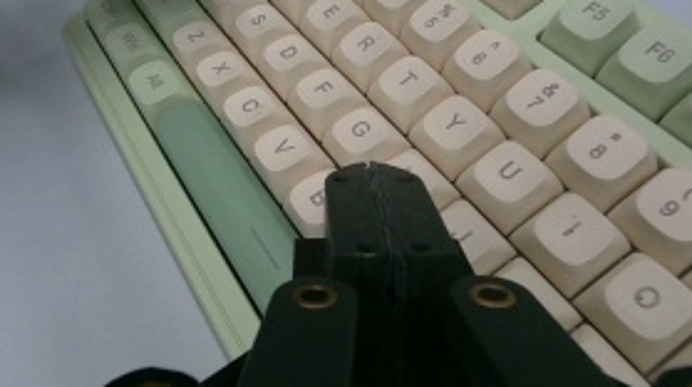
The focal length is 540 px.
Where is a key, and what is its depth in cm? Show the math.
Pixel: (638, 303)
Edge pixels: (611, 340), (673, 279)
Apparent size = sqrt((673 - 611)^2 + (340 - 279)^2) = 87 px
Actual size: about 1.7 cm
Distance from the camera = focal length * actual size / apparent size = 540 * 1.7 / 87 = 10.6 cm
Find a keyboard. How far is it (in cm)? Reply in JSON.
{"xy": [378, 31], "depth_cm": 15.7}
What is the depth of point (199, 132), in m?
0.15
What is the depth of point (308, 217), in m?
0.13
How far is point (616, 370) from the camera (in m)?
0.10
